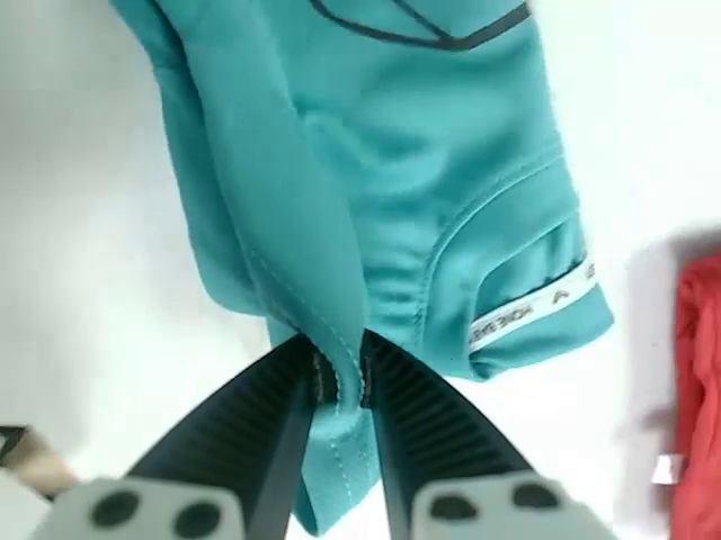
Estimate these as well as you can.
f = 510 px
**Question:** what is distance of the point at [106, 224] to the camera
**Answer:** 19 cm

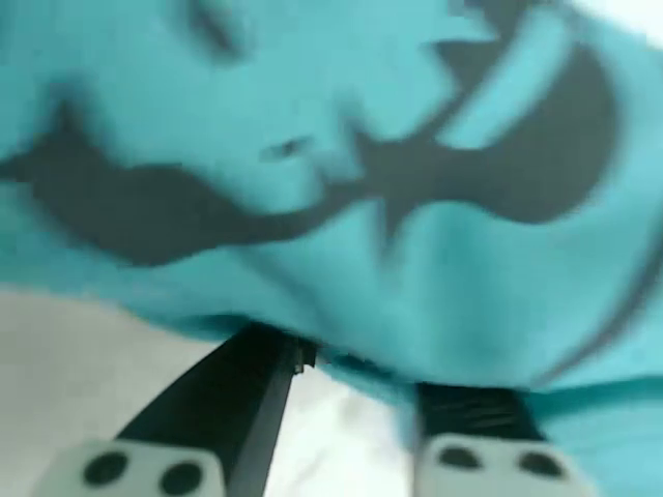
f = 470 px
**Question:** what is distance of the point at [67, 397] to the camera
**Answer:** 12 cm

